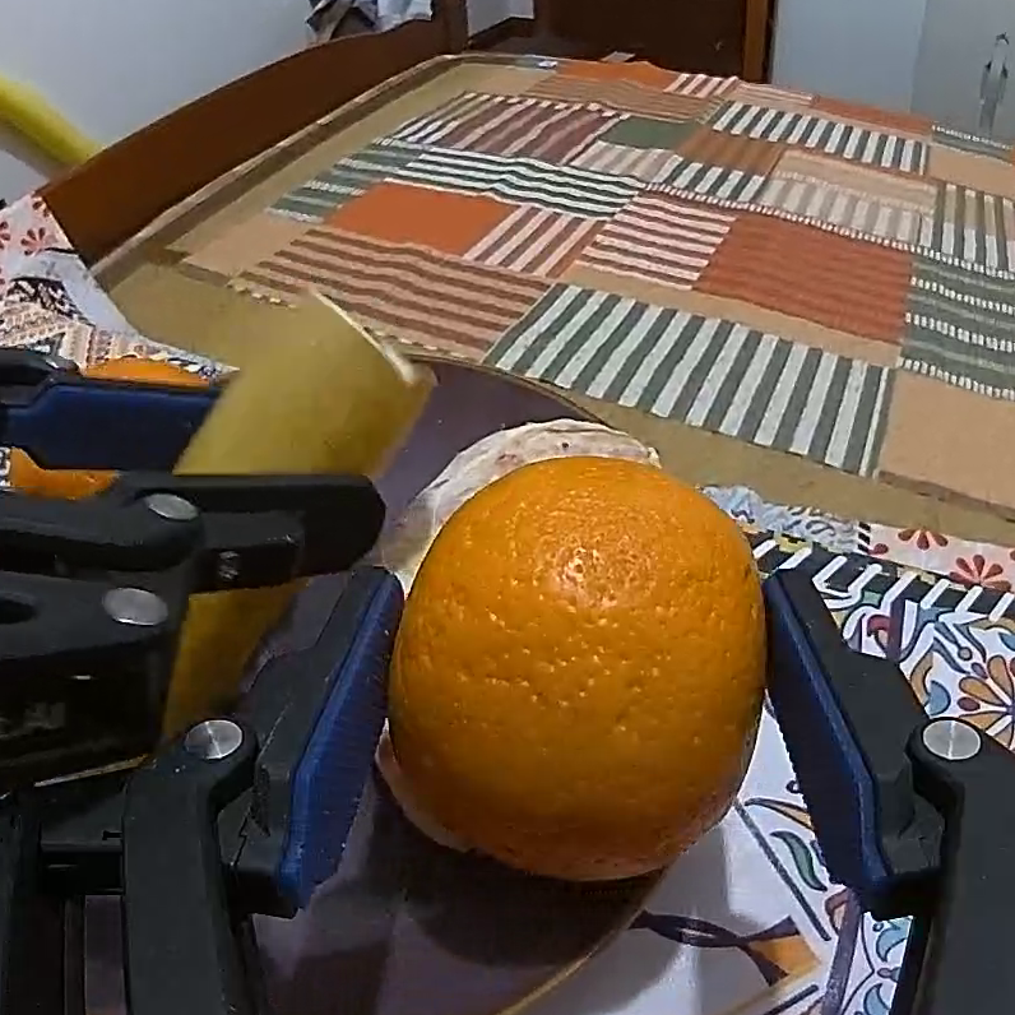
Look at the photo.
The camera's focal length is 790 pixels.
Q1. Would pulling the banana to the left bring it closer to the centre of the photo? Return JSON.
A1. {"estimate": "no"}

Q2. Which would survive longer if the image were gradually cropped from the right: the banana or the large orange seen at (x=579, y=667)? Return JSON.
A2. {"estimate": "the banana"}

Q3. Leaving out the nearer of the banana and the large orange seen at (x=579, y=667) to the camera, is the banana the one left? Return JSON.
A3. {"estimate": "yes"}

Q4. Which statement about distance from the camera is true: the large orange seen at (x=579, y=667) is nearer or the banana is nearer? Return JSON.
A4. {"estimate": "the large orange is nearer"}

